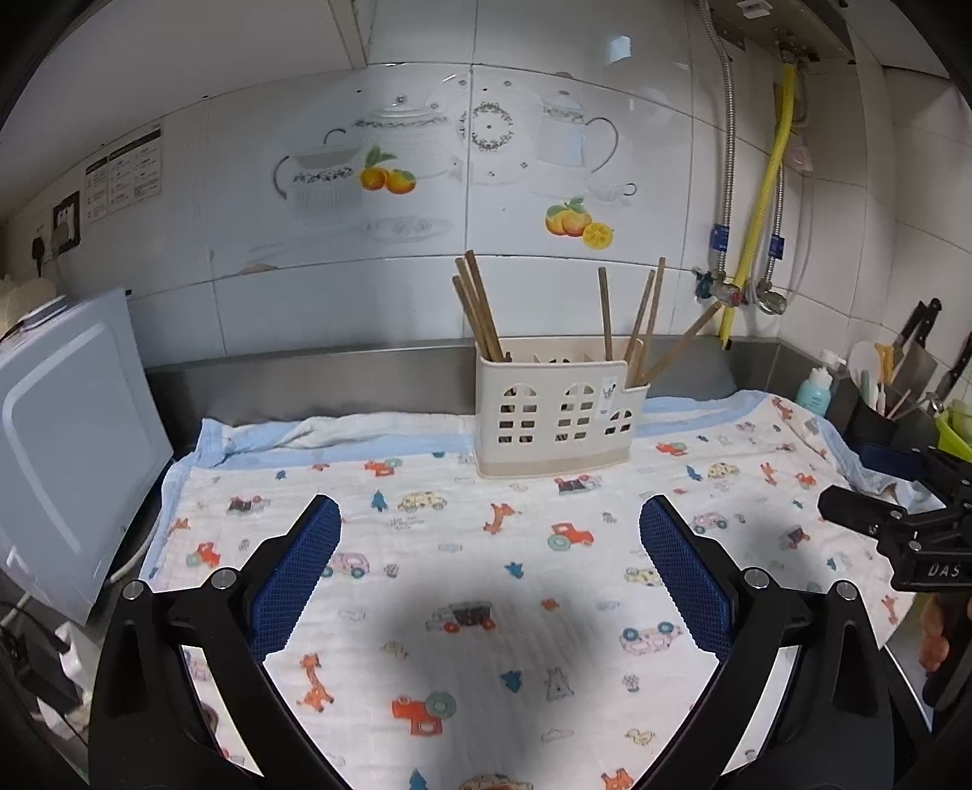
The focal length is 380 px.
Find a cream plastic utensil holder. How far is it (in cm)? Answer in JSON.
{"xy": [554, 409], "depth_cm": 37.9}
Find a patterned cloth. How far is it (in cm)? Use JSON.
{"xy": [484, 634], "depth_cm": 24.7}
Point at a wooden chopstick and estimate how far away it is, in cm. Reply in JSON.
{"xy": [602, 273], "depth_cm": 46.6}
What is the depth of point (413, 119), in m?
0.34
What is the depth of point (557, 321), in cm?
50.2
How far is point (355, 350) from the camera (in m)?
0.43
